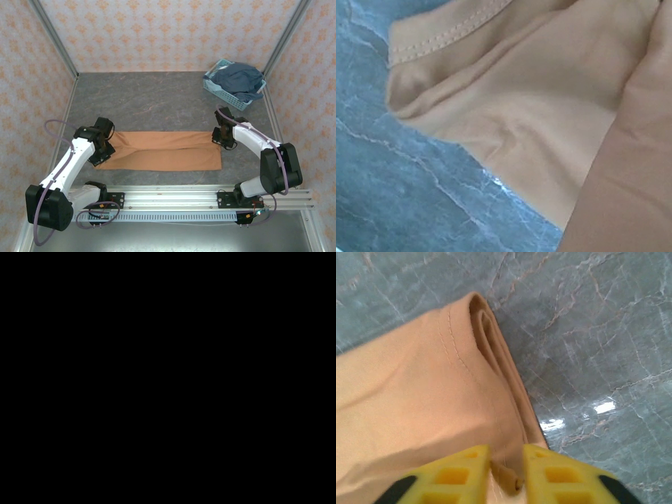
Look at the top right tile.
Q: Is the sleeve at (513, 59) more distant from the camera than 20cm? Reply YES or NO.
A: NO
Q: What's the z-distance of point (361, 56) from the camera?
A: Along the camera's viewing axis, point (361, 56) is 17.3cm out.
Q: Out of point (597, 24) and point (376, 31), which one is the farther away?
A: Between point (376, 31) and point (597, 24), the one that lies farther from the camera is point (376, 31).
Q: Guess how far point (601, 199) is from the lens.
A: Point (601, 199) has a depth from the camera of 16.2cm.
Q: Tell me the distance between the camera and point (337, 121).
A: The camera is separated from point (337, 121) by 18.3cm.
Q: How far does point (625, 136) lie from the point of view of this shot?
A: The camera depth at point (625, 136) is 16.0cm.
